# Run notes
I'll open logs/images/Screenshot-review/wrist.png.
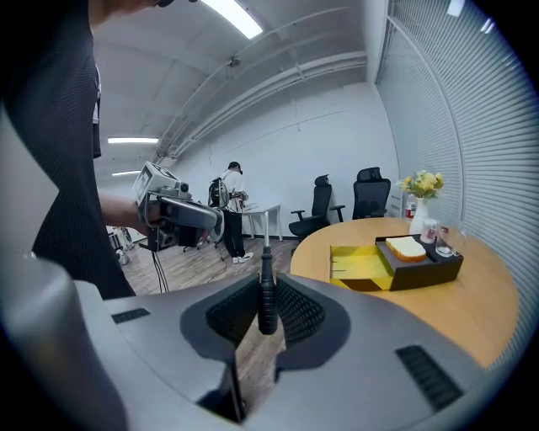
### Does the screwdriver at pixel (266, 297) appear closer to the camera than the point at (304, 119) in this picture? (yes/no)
yes

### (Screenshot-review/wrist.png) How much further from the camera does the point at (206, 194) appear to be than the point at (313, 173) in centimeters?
about 147 centimeters

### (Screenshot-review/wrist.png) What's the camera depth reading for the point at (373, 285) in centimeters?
about 26 centimeters

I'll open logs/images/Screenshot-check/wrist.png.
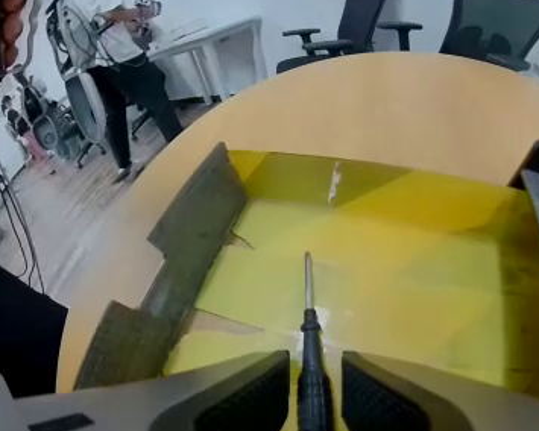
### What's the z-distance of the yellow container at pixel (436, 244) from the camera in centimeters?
about 12 centimeters

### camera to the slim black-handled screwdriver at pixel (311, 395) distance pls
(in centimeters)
about 9 centimeters

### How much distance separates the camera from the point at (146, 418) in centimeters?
about 4 centimeters

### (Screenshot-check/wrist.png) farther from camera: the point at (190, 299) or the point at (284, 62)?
the point at (284, 62)

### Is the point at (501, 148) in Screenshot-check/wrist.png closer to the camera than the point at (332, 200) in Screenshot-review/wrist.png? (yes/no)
yes

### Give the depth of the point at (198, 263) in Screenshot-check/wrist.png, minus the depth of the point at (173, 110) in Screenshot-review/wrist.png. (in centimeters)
-191 centimeters

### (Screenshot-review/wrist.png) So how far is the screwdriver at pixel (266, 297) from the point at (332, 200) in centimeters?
about 215 centimeters

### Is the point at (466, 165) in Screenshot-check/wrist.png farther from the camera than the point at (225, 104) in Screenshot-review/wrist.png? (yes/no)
no

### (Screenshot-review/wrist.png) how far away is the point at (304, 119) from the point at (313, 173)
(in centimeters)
about 101 centimeters

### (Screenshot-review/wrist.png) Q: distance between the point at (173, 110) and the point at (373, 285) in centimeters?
about 407 centimeters

